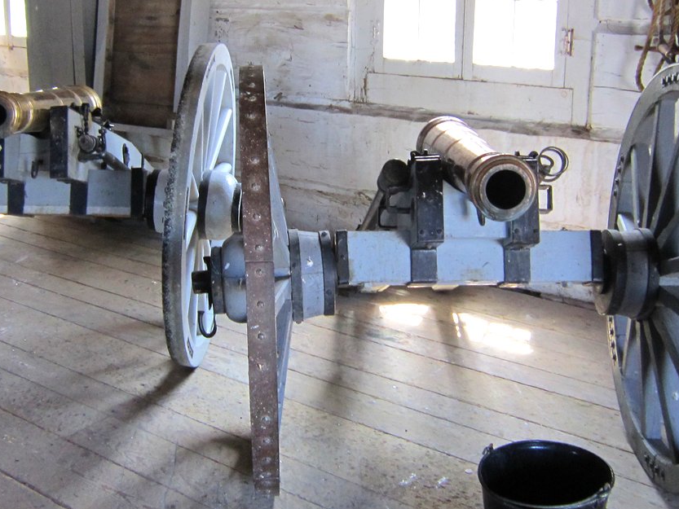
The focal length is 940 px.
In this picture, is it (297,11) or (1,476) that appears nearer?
(1,476)

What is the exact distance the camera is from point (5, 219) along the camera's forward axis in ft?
16.1

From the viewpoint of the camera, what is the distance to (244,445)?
101 inches

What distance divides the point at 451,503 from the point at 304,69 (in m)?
2.37

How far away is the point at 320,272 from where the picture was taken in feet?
7.89

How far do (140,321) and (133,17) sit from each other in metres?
1.83

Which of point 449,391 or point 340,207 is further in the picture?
point 340,207

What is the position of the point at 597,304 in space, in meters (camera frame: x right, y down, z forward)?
(0.66, 0.13, 2.49)

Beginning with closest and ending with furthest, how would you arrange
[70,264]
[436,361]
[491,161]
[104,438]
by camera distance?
[491,161] < [104,438] < [436,361] < [70,264]

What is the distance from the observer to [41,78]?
4.80 meters

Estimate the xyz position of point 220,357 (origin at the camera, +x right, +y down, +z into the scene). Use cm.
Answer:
(-40, 34, 313)

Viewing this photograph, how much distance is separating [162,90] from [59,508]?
2674 millimetres

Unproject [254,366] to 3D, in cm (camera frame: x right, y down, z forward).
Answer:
(-18, 24, 200)

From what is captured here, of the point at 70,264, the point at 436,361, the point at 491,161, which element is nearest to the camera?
the point at 491,161

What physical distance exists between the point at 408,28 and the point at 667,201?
1.74m

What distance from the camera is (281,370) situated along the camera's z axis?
7.80 feet

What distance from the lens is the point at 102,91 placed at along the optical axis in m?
4.64

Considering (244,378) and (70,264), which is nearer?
(244,378)

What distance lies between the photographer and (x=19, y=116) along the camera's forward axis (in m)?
2.77

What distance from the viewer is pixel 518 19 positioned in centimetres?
360

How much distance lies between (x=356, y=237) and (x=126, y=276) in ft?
5.81

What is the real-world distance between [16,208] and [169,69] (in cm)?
168

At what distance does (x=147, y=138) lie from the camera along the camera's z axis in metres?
4.63
